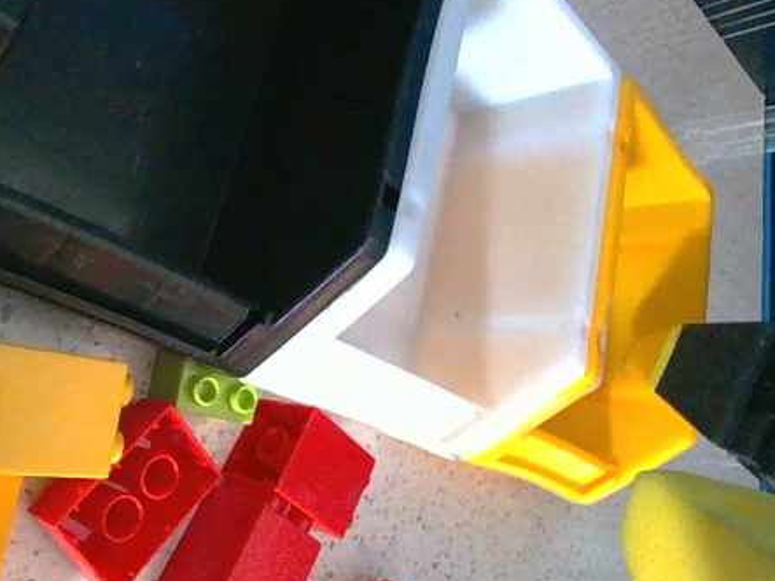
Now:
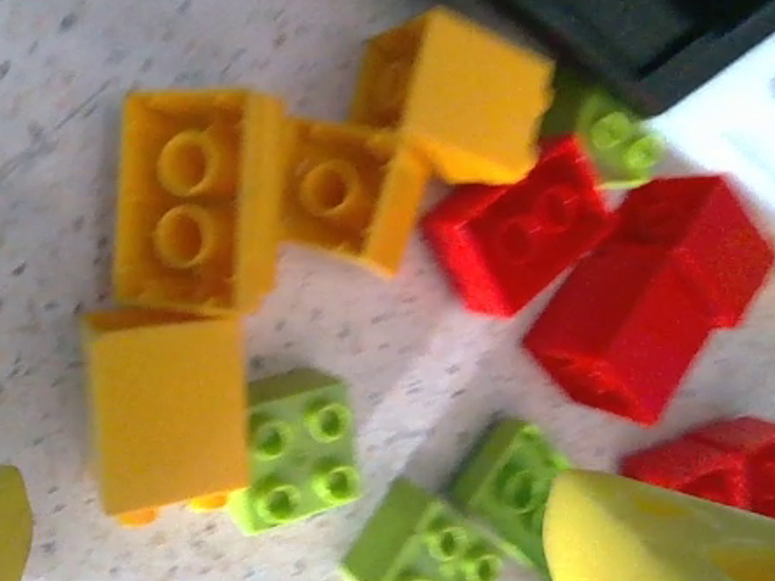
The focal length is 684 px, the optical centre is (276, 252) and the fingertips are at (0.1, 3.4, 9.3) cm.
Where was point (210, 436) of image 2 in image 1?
out of view
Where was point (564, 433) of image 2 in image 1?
out of view
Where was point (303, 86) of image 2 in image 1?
out of view
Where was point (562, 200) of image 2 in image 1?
[169, 463]
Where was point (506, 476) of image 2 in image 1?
out of view
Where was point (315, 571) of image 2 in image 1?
out of view
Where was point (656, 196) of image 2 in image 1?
[272, 421]
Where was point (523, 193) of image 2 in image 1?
[126, 470]
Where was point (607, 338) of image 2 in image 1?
out of view
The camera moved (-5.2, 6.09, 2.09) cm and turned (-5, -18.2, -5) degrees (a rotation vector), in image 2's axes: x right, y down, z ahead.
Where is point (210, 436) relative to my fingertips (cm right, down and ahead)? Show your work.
Same point in image 1: out of view, so can't triangulate
Depth by eye: about 14.5 cm
Right of the camera = (x - centre x) * depth / focal length = (210 - 276) * 14.5 / 684 = -1.4 cm
Down from the camera = (y - centre y) * depth / focal length = (436 - 252) * 14.5 / 684 = 3.9 cm
Offset = (right, down, depth) - fingertips = (-1.4, 3.9, 14.5) - (0.1, 3.4, 9.3) = (-1.5, 0.5, 5.2) cm
Is that point where the fingertips would close? no
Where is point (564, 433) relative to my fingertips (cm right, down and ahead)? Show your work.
Same point in image 1: out of view, so can't triangulate
Depth by eye: about 22.5 cm
Right of the camera = (x - centre x) * depth / focal length = (564 - 276) * 22.5 / 684 = 9.5 cm
Down from the camera = (y - centre y) * depth / focal length = (433 - 252) * 22.5 / 684 = 6.0 cm
Offset = (right, down, depth) - fingertips = (9.5, 6.0, 22.5) - (0.1, 3.4, 9.3) = (9.4, 2.6, 13.2) cm
Is that point where the fingertips would close? no
